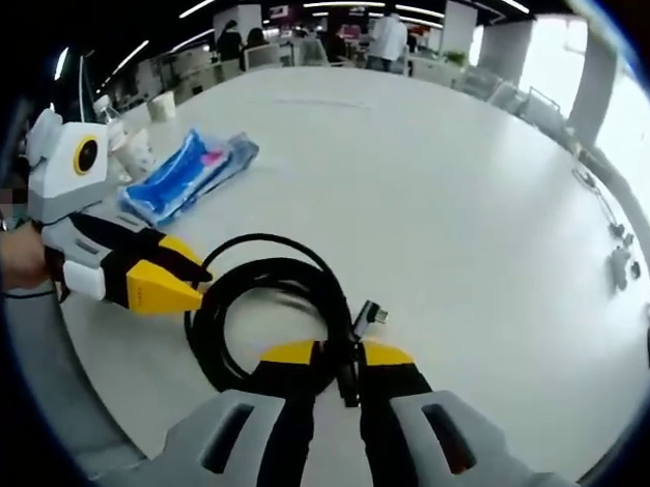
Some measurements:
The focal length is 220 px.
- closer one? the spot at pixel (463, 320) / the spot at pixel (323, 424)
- The spot at pixel (323, 424) is closer.
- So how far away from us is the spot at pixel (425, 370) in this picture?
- It's about 11.2 cm away.
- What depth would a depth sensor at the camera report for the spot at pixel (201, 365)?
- Looks like 11.1 cm.
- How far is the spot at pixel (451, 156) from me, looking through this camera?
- Roughly 25.9 cm from the viewpoint.
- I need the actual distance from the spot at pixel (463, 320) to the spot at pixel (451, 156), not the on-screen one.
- Roughly 23.6 cm in a straight line.
